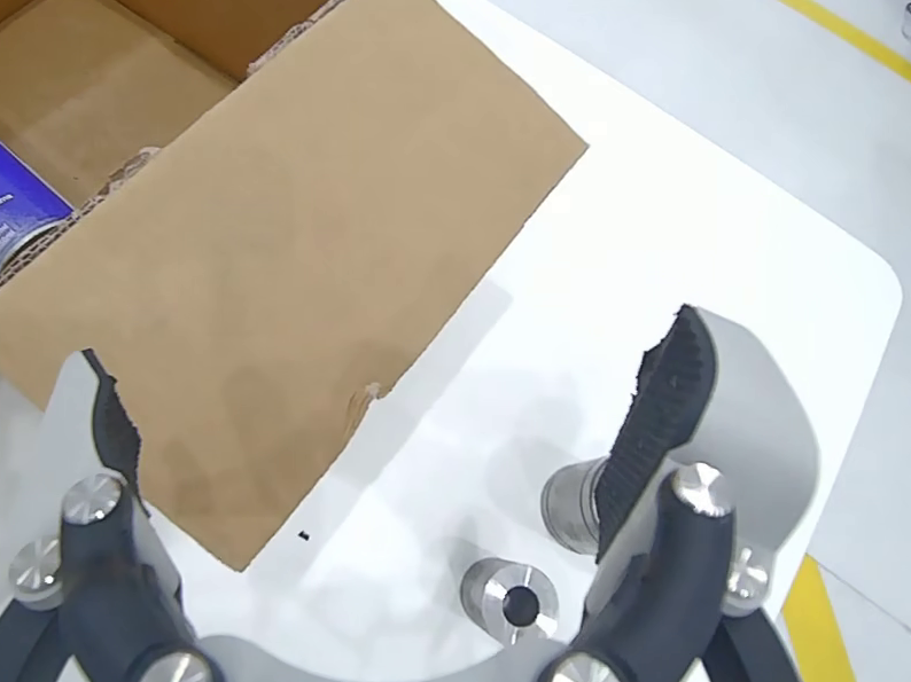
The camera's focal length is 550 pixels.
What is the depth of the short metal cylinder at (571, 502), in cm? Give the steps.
Actual span ≈ 4.6 cm
Endpoints: (567, 547), (575, 463)
Span in the image = sqrt((575 - 567)^2 + (547 - 463)^2) = 84 px
Distance = focal length * actual span / span in the image = 550 * 4.6 / 84 = 30.1 cm
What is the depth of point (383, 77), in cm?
22.5
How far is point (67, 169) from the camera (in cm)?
36.0
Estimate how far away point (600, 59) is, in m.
1.333
